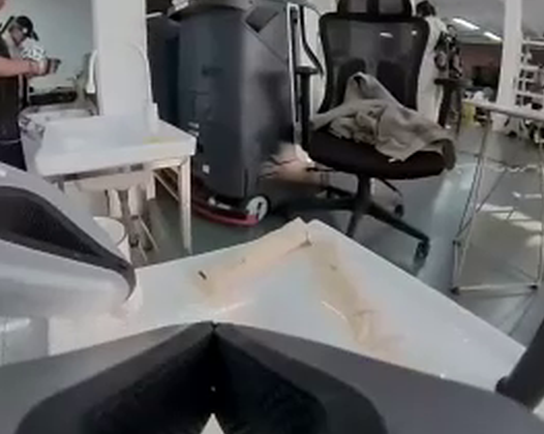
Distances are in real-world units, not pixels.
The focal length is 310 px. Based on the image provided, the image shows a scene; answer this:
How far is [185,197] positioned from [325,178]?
0.967 metres

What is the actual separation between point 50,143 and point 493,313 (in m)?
1.673

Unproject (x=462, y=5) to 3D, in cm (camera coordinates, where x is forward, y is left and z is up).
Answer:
(494.3, -388.2, 392.9)

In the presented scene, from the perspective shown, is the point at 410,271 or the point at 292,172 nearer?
the point at 410,271

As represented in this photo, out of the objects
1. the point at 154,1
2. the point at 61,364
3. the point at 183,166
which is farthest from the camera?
the point at 154,1

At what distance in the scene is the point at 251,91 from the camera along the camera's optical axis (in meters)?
1.268

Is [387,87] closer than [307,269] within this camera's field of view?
No

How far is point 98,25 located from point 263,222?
1243mm

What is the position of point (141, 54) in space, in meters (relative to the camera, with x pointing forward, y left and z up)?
(1.313, 0.626, 0.793)

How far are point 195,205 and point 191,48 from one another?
0.777 metres

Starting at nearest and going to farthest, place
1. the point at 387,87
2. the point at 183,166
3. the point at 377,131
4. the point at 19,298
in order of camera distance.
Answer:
the point at 19,298, the point at 183,166, the point at 377,131, the point at 387,87

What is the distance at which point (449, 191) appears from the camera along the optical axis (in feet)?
6.950

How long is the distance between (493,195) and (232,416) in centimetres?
258.1

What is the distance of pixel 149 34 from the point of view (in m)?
1.576

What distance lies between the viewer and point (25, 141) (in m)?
1.379

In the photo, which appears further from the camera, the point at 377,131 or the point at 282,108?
the point at 282,108

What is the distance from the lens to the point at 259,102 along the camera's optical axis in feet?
4.302

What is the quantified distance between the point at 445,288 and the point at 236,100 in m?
1.142

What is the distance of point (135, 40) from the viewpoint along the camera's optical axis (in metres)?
1.266

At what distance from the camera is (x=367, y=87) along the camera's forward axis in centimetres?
132.9

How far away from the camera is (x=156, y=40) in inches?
62.32

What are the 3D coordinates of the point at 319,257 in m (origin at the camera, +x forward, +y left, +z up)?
(0.446, -0.067, -0.057)

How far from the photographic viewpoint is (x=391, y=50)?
1.350 metres
